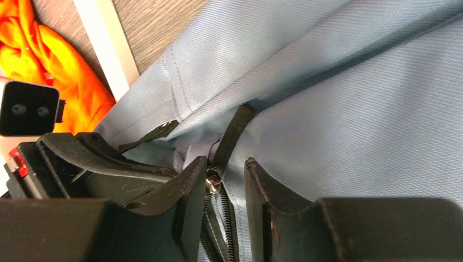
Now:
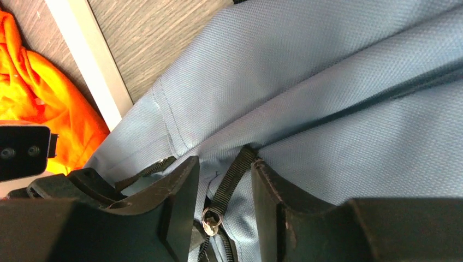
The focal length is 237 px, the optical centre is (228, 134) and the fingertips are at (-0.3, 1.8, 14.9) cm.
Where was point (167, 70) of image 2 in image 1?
[179, 35]
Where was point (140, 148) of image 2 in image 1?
[145, 114]
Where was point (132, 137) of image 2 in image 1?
[139, 104]
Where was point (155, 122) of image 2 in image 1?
[162, 88]
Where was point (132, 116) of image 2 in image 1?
[141, 84]
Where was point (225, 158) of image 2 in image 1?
[228, 116]
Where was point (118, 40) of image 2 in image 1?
[129, 13]
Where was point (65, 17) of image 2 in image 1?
out of view
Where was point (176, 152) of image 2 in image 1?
[179, 116]
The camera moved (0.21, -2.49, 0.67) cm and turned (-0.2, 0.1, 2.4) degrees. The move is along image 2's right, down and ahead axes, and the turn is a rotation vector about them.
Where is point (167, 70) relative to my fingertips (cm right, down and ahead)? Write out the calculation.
In image 1: (179, 35)
Lens distortion: small
Corrected for the turn = (179, 35) rotated by (0.2, -0.1, -2.4) degrees = (174, 36)
Disparity in y = 36 - 70 = -34 px
Pixels from centre = 36 - 134 = -98 px
Depth = (focal length * move down - pixels from centre * move ahead) / disparity = (237 * (-2.49) - (-98) * 0.67) / (-34) = (-590.13 - (-65.66)) / (-34) = -524.47 / (-34) = 15.4 cm
Right of the camera = (x - centre x) * depth / focal length = (167 - 228) * 15.4 / 237 = -4.0 cm
Down from the camera = (y - centre y) * depth / focal length = (70 - 134) * 15.4 / 237 = -4.2 cm
From the fingertips = (right, down, depth) - fingertips = (-4.0, -4.2, 15.4) - (-0.3, 1.8, 14.9) = (-3.7, -6.0, 0.5) cm
Between the fingers? no
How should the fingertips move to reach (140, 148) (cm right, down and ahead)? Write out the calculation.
In image 1: (145, 114)
Lens distortion: small
Corrected for the turn = (145, 114) rotated by (0.2, -0.1, -2.4) degrees = (144, 117)
Disparity in y = 117 - 148 = -31 px
Pixels from centre = 117 - 134 = -17 px
Depth = (focal length * move down - pixels from centre * move ahead) / disparity = (237 * (-2.49) - (-17) * 0.67) / (-31) = (-590.13 - (-11.39)) / (-31) = -578.74 / (-31) = 18.7 cm
Right of the camera = (x - centre x) * depth / focal length = (140 - 228) * 18.7 / 237 = -6.9 cm
Down from the camera = (y - centre y) * depth / focal length = (148 - 134) * 18.7 / 237 = 1.1 cm
From the fingertips = (right, down, depth) - fingertips = (-6.9, 1.1, 18.7) - (-0.3, 1.8, 14.9) = (-6.6, -0.7, 3.8) cm
Between the fingers? no
